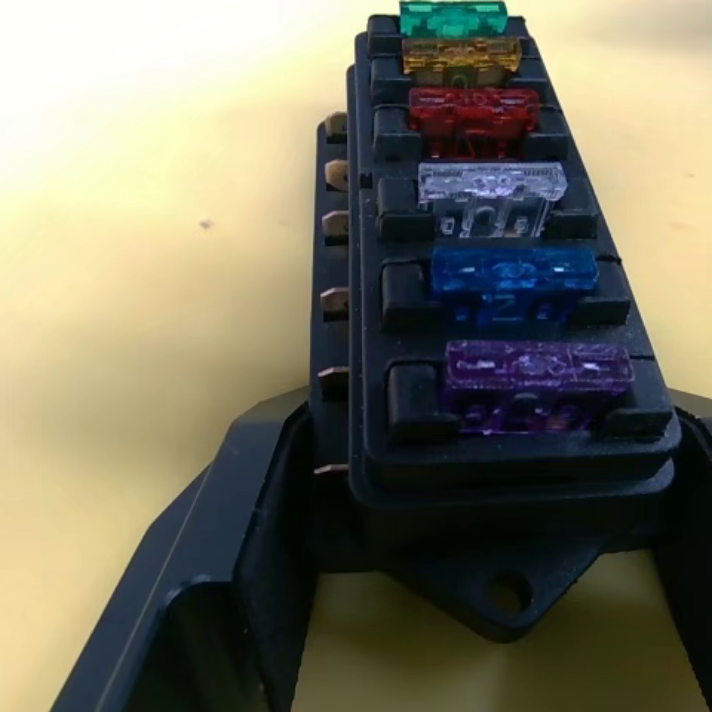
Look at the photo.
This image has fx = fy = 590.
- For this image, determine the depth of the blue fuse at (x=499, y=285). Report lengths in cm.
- 7.3 cm
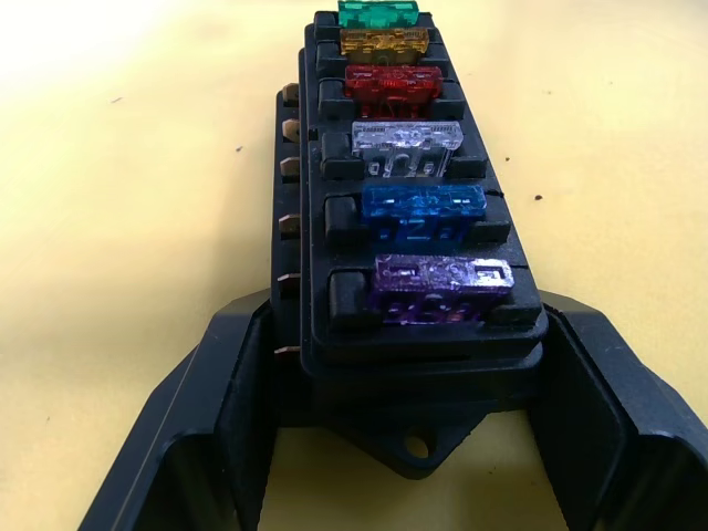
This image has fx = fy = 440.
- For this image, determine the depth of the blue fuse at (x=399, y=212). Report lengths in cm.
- 7.2 cm
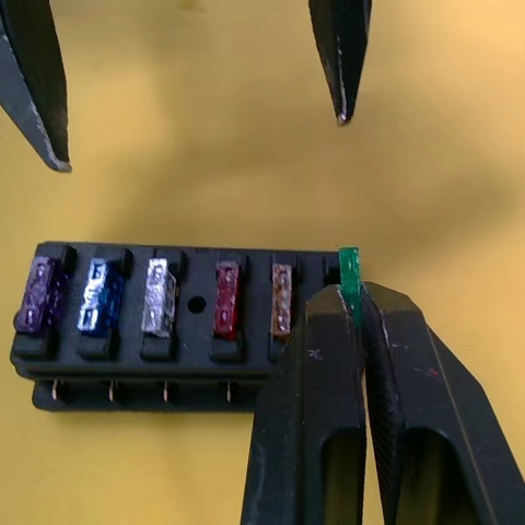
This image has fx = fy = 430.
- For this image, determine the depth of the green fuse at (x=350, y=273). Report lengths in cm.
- 9.6 cm
